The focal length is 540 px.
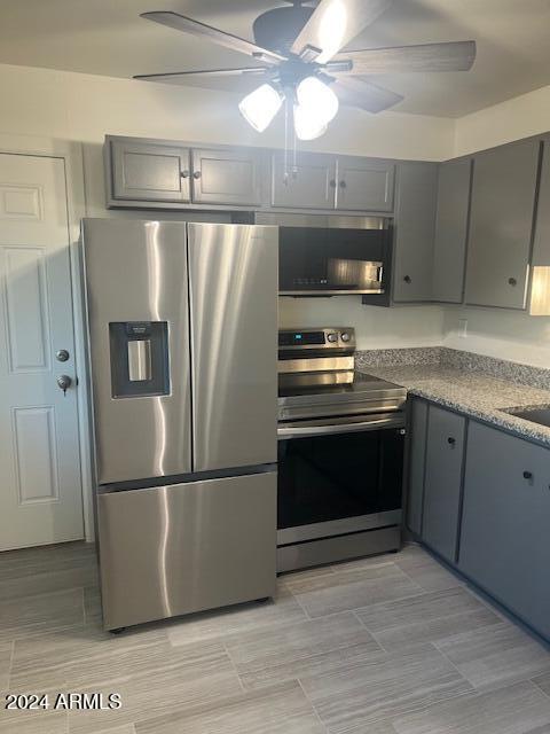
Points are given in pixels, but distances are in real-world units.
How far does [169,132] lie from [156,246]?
110 centimetres

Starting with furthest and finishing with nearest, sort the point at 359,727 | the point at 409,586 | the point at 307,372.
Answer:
the point at 307,372, the point at 409,586, the point at 359,727

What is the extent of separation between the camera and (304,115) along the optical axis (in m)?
1.76

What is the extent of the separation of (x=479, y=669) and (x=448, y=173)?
8.12ft

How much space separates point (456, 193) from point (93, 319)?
210cm

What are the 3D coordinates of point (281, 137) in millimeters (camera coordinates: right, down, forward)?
(36, -1318, 3084)

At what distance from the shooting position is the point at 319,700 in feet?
6.46

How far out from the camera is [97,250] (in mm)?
2057

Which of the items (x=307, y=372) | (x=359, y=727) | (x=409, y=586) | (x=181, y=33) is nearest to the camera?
(x=359, y=727)

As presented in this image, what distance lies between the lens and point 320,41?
1523mm

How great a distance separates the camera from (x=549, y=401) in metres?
2.62

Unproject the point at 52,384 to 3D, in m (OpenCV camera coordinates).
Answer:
(-1.22, 0.10, 2.94)

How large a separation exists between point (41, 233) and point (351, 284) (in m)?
1.65

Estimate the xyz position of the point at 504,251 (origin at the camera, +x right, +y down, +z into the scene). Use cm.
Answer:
(116, -58, 271)

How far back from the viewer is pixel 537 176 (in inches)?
98.6

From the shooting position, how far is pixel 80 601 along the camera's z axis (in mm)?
2562

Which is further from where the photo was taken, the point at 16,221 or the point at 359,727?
the point at 16,221

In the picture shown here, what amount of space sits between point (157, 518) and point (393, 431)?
4.23ft

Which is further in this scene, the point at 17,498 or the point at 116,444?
the point at 17,498

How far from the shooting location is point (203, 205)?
2709mm

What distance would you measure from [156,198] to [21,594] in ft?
6.68

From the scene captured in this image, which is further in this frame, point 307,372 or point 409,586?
point 307,372

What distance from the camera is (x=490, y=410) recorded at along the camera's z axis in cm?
242
